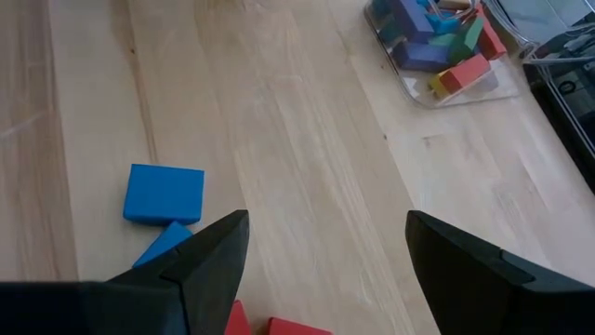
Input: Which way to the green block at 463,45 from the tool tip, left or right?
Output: right
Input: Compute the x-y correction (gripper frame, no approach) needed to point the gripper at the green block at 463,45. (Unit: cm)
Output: 16.2 cm to the right; 6.7 cm up
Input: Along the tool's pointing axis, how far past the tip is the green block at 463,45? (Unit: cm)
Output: ~25.0 cm
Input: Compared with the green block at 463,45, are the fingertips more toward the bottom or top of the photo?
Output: bottom
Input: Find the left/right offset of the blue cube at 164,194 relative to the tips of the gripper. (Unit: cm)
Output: 8.4 cm to the left
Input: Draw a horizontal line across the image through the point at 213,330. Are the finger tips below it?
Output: no
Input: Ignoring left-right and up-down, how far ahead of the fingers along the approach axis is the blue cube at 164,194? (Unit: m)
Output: ~0.050 m
